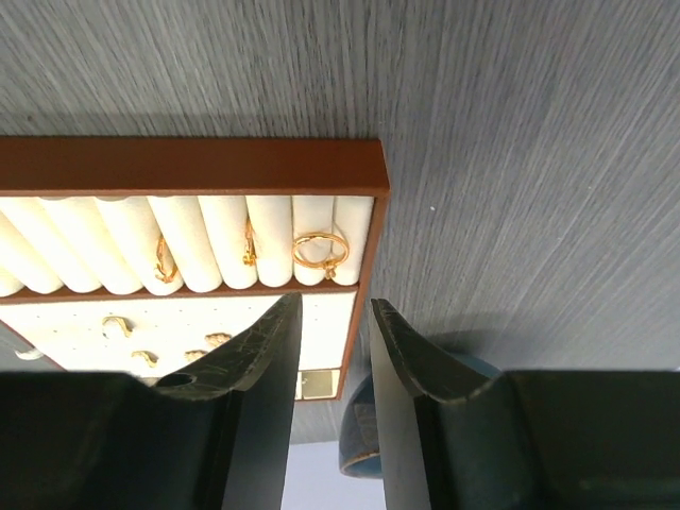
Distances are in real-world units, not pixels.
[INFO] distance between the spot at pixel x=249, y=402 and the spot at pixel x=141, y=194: 0.081 m.
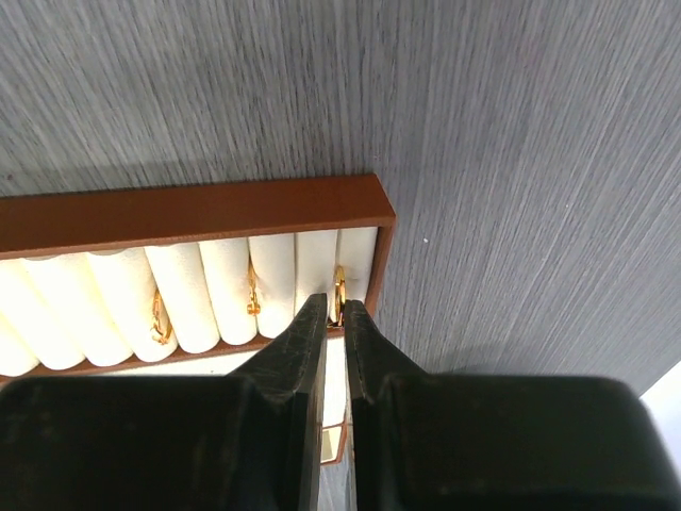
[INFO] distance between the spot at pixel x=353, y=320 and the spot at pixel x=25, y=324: 0.102 m.
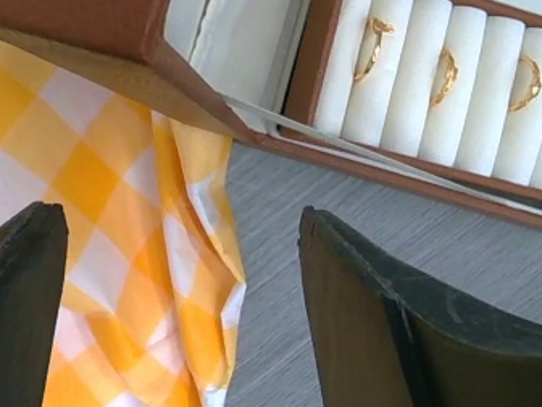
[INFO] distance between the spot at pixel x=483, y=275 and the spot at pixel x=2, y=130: 0.234 m.
